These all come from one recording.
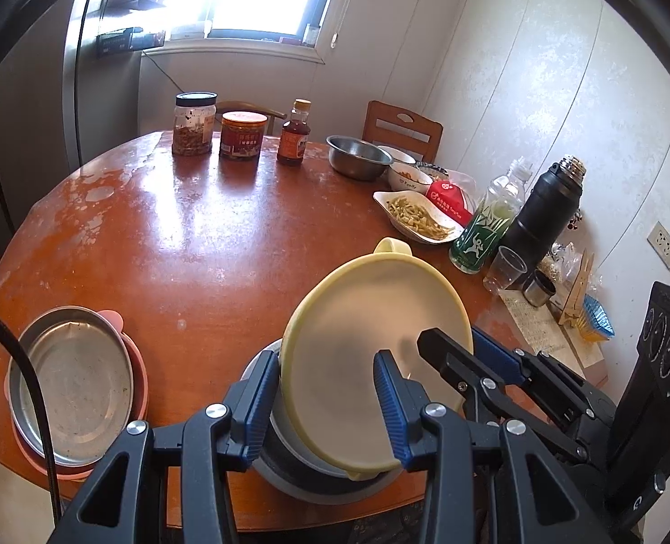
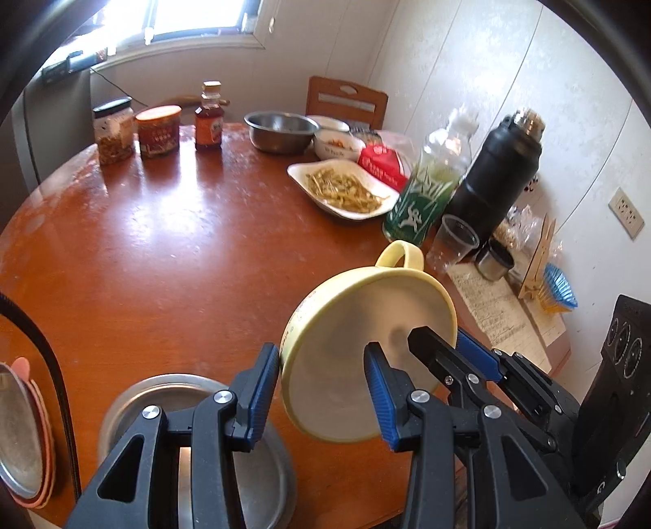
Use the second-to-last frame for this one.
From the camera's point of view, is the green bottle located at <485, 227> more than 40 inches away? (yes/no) No
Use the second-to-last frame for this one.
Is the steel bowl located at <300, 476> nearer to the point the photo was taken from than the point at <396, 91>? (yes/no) Yes
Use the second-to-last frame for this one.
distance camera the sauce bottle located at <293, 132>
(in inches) Around 21.1 inches
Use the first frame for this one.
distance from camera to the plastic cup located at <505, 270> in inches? Around 16.1 inches
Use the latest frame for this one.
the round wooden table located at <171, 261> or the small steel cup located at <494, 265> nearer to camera The round wooden table
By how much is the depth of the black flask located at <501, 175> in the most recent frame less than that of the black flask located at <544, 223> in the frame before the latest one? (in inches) 4.9 inches
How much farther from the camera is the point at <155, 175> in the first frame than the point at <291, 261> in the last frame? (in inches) 5.2 inches
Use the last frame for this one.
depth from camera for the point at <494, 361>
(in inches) Around 5.0 inches
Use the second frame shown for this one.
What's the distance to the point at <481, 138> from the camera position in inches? Around 24.5 inches
